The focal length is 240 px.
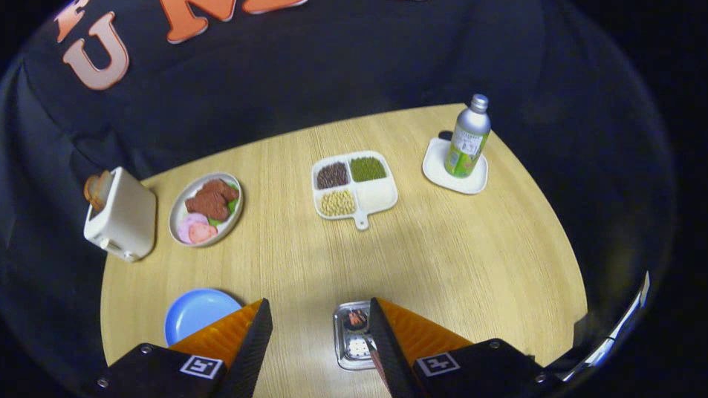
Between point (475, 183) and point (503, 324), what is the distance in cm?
30.7

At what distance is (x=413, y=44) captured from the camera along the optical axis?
0.509 meters

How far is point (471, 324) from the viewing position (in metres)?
0.291

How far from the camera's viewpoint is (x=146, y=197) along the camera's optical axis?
1.535 feet

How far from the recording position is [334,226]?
16.80 inches

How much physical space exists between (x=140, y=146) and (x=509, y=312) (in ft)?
3.820

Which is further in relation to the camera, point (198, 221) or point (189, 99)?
point (189, 99)

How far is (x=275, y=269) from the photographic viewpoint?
38.4 centimetres

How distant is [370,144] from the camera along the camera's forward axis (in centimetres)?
55.6

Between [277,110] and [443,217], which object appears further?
[277,110]

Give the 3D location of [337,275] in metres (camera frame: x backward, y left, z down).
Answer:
(-0.370, 0.024, 0.139)

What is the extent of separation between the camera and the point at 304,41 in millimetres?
469

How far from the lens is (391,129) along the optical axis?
0.581 metres

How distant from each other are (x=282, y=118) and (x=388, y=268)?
571mm

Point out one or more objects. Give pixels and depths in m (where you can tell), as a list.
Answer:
- wooden counter (470, 263): 0.355 m
- wire cutlery holder (351, 337)
- blue plate (196, 311): 0.324 m

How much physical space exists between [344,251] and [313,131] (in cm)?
38.6

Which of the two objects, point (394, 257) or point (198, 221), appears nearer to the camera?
point (394, 257)

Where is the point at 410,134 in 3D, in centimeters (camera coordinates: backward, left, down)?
(-56.1, -14.0, -17.7)
